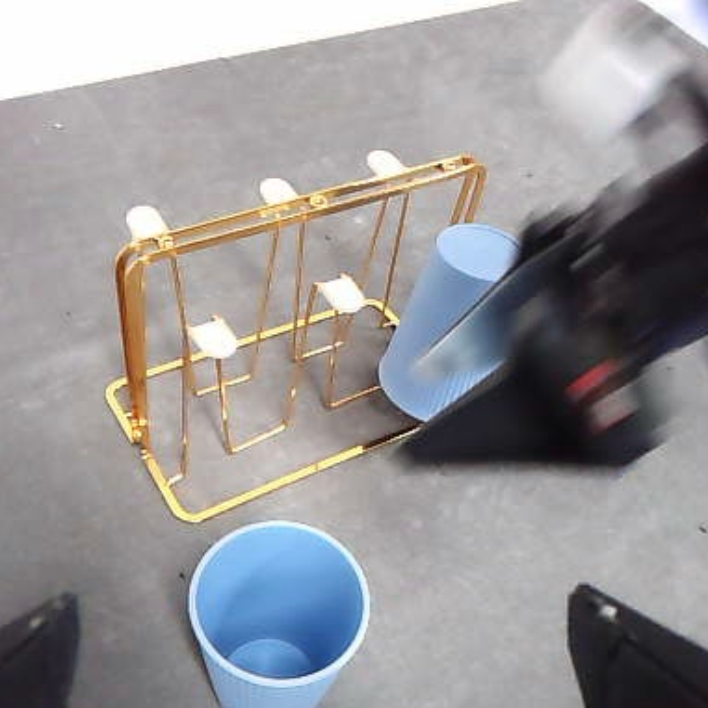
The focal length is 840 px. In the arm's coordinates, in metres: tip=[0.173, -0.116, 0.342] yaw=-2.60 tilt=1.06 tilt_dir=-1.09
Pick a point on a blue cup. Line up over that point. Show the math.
Blue cup: pixel (279, 593)
Spot straight below the gripper: below the picture
Error right in the picture ≈ 0.005 m
Error up in the picture ≈ 0.159 m
Picture right, in the arm's axes = (cos(yaw), sin(yaw)) = (cos(-2.60), sin(-2.60)) = (-0.857, -0.516)
Picture up, in the arm's axes = (-sin(yaw), cos(yaw)) = (0.516, -0.857)
Move = error right * picture right + error up * picture up = 0.005 * (-0.857, -0.516) + 0.159 * (0.516, -0.857) = (0.078, -0.139) m
Goal = tip + move = (0.173, -0.116) + (0.078, -0.139) = (0.251, -0.255) m
Length of the move = sqrt(0.078^2 + (-0.139)^2) = 0.159 m
Lined up before moving (within 0.02 m)? 0.159 >= 0.02, so no
